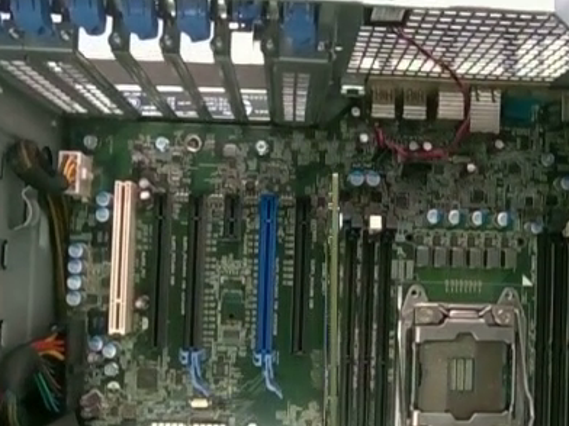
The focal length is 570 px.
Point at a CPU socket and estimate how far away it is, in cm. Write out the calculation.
Pixel: (460, 370)
Edges: (396, 373), (526, 373)
Span in the image = 526 - 396 = 130 px
Actual span ≈ 7.6 cm
Depth = focal length · actual span / span in the image = 570 · 7.6 / 130 = 33.3 cm
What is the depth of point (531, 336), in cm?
33.5
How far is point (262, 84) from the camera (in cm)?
26.4
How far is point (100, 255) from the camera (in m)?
0.33
